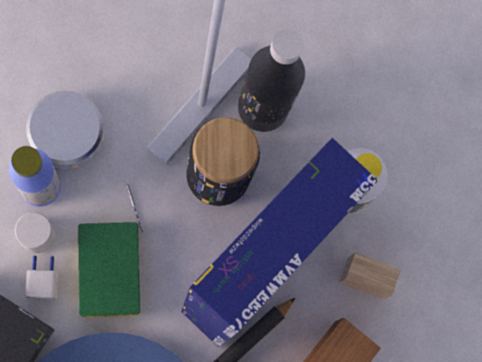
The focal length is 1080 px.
the bottle at <273, 82> depth: 1.09 m
lens-to-can at <66, 129> distance: 1.20 m
range the surface at <133, 242> to the block at <370, 276>: 0.26 m
distance camera to the cylinder at <35, 232>: 1.16 m
the surface at <425, 44> camera depth: 1.29 m
measured depth of the block at <370, 276>: 1.18 m
distance the cylinder at <35, 232> to the bottle at <273, 82>: 0.31 m
